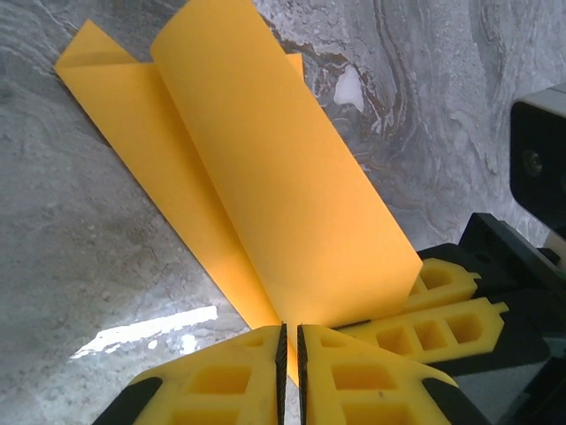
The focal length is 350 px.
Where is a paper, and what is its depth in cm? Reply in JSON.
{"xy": [217, 127], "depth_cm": 8.3}
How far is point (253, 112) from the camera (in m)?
0.08
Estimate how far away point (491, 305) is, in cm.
11.1
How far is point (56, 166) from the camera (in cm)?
8.3
